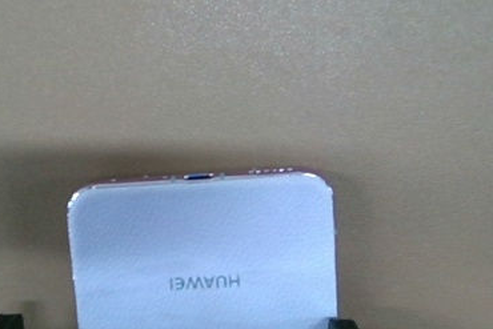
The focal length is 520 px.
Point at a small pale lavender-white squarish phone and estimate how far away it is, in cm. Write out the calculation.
Position in the image: (203, 273)
Edges: (78, 316), (336, 307)
Size in pixels = √((336 − 78)² + (316 − 307)²) = 258 px
Real size ≈ 7.1 cm
Depth = focal length × real size / size in pixels = 520 × 7.1 / 258 = 14.3 cm
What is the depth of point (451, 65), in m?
0.15
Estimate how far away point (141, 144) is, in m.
0.15
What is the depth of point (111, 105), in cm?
15.0
